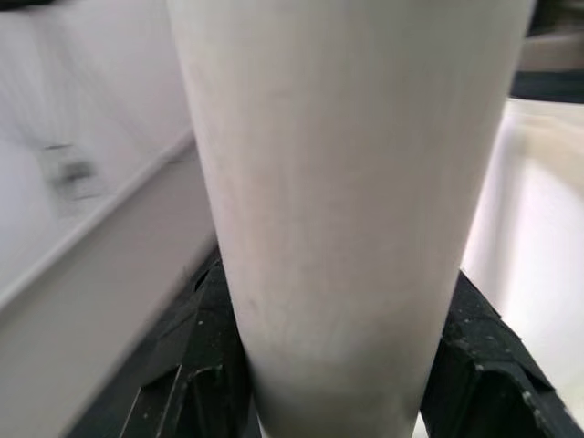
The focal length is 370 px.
Q1. What's the depth of the surface at (186,332) in this frame (centimetres)? Leave out the unit.
A1. 6

Q2. Calculate the distance from the surface at (440,80) to the surface at (503,349). (in centimetres) Leave out the unit.
A2. 4

Q3. Say the depth of the surface at (503,349). (in centimetres) Leave out the unit.
A3. 6

Q4. Could you estimate how far the surface at (360,175) is from the camera (centimetres)? Leave out the unit.
A4. 5

Q5. Camera distance of the surface at (264,247) (centimetres)? Leave out the unit.
A5. 5

Q6. Judge whether the surface at (440,80) lies more than 10 cm away from the camera. Answer yes or no.
A6. No

